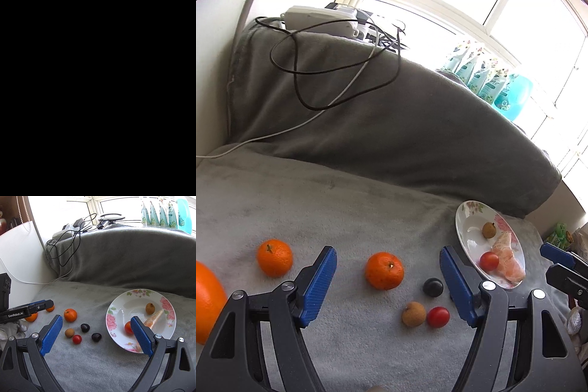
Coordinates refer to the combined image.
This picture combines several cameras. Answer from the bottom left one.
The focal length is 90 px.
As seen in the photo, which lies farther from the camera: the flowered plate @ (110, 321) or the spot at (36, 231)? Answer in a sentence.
When the flowered plate @ (110, 321) and the spot at (36, 231) are compared by camera distance, the farther is the spot at (36, 231).
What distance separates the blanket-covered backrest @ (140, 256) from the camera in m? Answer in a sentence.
Measured from the camera, the blanket-covered backrest @ (140, 256) is 0.240 m away.
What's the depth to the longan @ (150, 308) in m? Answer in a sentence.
Measured from the camera, the longan @ (150, 308) is 0.209 m away.
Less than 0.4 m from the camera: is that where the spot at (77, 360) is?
Yes.
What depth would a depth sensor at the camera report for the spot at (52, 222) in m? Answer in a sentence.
Relative to the camera, the spot at (52, 222) sits at a depth of 0.382 m.
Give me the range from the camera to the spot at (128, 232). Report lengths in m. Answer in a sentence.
The camera's distance to the spot at (128, 232) comes out to 0.209 m.
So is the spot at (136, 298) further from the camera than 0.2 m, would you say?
Yes.
